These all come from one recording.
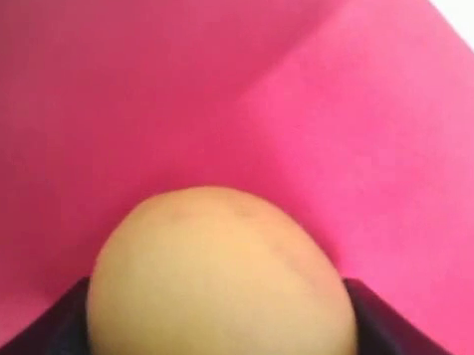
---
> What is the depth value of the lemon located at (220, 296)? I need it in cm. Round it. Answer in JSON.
{"answer_cm": 8}
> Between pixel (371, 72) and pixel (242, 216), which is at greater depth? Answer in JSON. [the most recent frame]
{"answer": "pixel (371, 72)"}
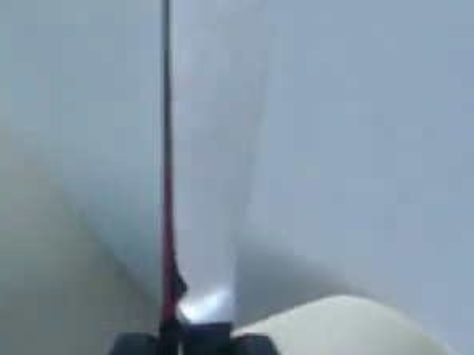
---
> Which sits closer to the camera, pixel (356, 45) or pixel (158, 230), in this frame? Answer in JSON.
{"answer": "pixel (356, 45)"}
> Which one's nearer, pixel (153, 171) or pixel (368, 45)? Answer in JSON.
{"answer": "pixel (368, 45)"}
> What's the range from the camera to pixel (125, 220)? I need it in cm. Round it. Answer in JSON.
{"answer_cm": 59}
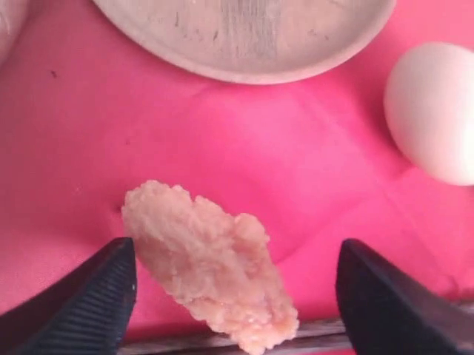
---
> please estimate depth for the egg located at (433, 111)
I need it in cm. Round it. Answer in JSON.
{"answer_cm": 13}
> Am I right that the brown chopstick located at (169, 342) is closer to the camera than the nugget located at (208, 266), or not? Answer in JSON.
{"answer": false}
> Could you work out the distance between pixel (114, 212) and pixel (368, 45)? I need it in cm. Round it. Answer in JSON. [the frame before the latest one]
{"answer_cm": 25}
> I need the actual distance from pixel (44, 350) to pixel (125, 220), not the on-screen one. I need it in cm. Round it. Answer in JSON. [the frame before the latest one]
{"answer_cm": 13}
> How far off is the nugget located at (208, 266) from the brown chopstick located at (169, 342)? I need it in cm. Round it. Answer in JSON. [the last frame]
{"answer_cm": 4}
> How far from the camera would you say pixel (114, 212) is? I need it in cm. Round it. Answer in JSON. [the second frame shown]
{"answer_cm": 60}
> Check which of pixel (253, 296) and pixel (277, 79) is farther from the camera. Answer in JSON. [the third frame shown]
{"answer": "pixel (277, 79)"}
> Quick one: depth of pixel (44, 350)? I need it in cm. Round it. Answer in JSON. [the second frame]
{"answer_cm": 50}
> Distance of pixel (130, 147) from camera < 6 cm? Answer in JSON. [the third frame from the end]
{"answer": false}
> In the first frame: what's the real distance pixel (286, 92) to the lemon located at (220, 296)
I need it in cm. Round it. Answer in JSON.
{"answer_cm": 6}
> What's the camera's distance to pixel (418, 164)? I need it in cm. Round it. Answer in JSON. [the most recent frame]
{"answer_cm": 15}
